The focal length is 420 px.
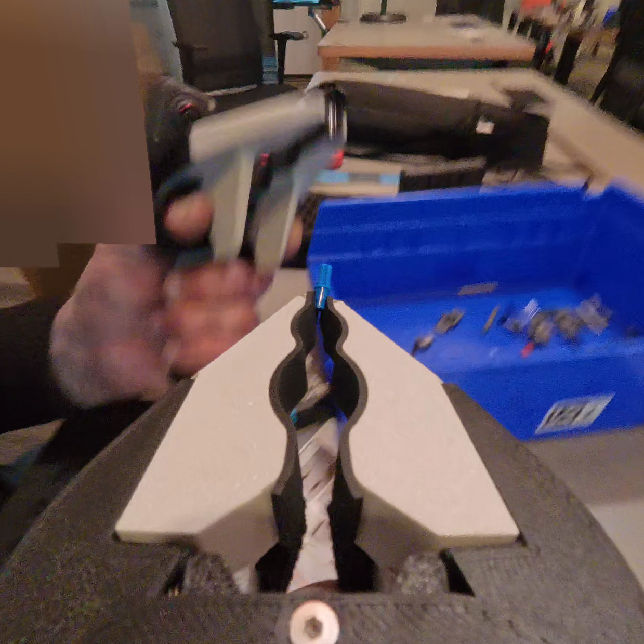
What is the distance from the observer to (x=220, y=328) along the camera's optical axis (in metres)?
0.22

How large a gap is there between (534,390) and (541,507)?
0.19 meters

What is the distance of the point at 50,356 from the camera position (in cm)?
25.6

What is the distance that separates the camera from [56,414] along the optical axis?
0.28 meters

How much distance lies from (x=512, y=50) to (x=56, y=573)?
184.7cm

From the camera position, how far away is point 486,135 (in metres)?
0.71

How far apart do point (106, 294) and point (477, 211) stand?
31.9cm

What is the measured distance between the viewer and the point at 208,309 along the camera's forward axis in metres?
0.22

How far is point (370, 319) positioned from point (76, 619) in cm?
36.1

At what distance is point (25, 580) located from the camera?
0.06 meters

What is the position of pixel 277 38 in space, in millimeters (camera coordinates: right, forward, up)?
(-224, 2207, 1437)

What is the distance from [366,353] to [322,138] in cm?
11.3

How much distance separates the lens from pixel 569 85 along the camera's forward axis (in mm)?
4629

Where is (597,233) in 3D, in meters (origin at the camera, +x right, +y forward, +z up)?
(0.269, 0.413, 0.085)

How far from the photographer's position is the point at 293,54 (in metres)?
5.15

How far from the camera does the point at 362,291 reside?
1.376 ft

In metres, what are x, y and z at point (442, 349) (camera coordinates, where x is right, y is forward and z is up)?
(0.106, 0.367, -0.025)
